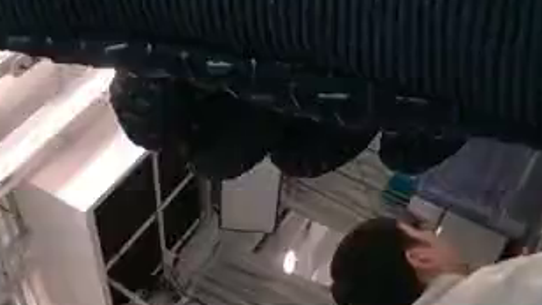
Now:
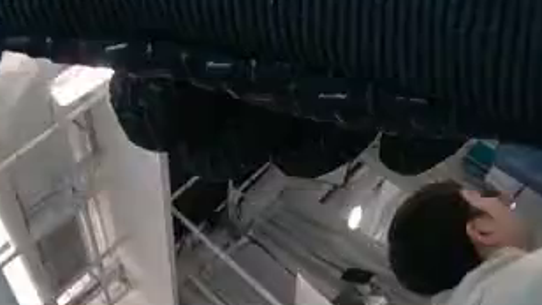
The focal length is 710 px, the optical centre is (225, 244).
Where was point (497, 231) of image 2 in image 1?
[435, 256]
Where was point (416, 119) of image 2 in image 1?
on the gripper
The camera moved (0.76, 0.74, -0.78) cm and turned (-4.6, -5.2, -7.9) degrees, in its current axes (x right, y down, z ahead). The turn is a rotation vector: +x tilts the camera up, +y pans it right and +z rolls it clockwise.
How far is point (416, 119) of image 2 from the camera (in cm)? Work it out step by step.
Same point in image 1: it moves with the camera, so can't triangulate
Estimated depth ~ 7.2 cm
